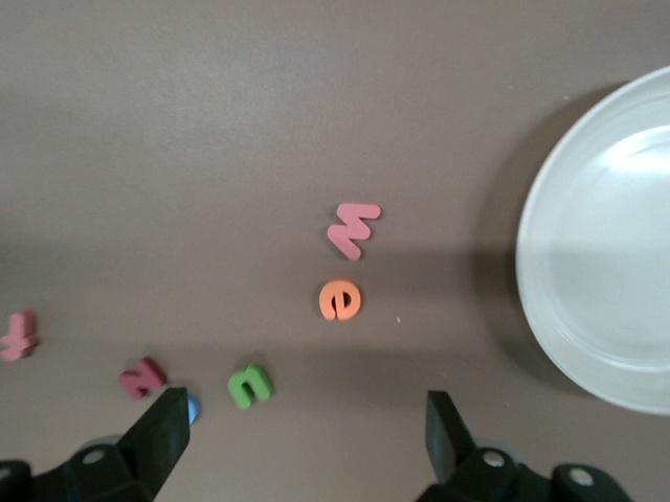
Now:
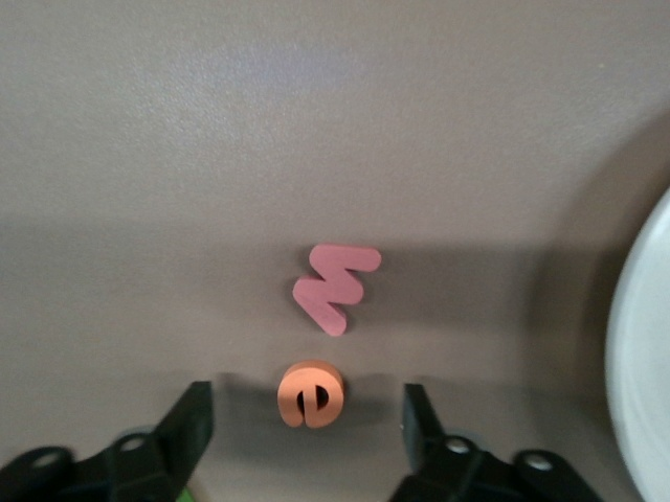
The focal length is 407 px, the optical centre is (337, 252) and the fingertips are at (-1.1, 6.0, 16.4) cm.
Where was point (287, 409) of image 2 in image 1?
[325, 308]
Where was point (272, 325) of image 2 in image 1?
[315, 256]
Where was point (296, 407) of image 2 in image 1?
[331, 306]
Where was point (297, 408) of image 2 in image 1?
[332, 307]
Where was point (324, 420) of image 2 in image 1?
[348, 314]
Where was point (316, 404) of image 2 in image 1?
[343, 304]
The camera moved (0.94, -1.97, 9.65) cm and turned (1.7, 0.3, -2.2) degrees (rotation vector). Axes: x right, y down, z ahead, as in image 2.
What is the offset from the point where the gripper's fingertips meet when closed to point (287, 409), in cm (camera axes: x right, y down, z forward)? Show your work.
Same point in image 1: (325, 308)
Lens distortion: small
Without the rotation = (325, 308) rotated by (-1.7, -0.3, 2.2) degrees = (320, 320)
Shift in y = 320 - 409 = -89 px
Pixels from centre = 320 - 252 = 68 px
Depth = (focal length × move down - pixels from centre × move ahead) / shift = (407 × (-1.97) - 68 × 9.65) / (-89) = (-801.79 - 656.2) / (-89) = -1457.99 / (-89) = 16.4 cm
Right of the camera = (x - centre x) × depth / focal length = (287 - 337) × 16.4 / 407 = -2.0 cm
Down from the camera = (y - centre y) × depth / focal length = (409 - 252) × 16.4 / 407 = 6.3 cm
Offset = (right, down, depth) - fingertips = (-2.0, 6.3, 16.4) - (-1.1, 6.0, 16.4) = (-0.9, 0.3, 0.0) cm
If I closed now, would that point be between the fingertips? yes
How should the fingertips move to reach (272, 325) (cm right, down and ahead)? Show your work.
Same point in image 1: (315, 256)
Lens distortion: small
Without the rotation = (315, 256) rotated by (-1.7, -0.3, 2.2) degrees = (312, 267)
Shift in y = 267 - 325 = -58 px
Pixels from centre = 267 - 252 = 15 px
Depth = (focal length × move down - pixels from centre × move ahead) / shift = (407 × (-1.97) - 15 × 9.65) / (-58) = (-801.79 - 144.75) / (-58) = -946.54 / (-58) = 16.3 cm
Right of the camera = (x - centre x) × depth / focal length = (272 - 337) × 16.3 / 407 = -2.6 cm
Down from the camera = (y - centre y) × depth / focal length = (325 - 252) × 16.3 / 407 = 2.9 cm
Offset = (right, down, depth) - fingertips = (-2.6, 2.9, 16.3) - (-1.1, 6.0, 16.4) = (-1.5, -3.1, -0.1) cm
If I closed now, would that point be between the fingertips? no
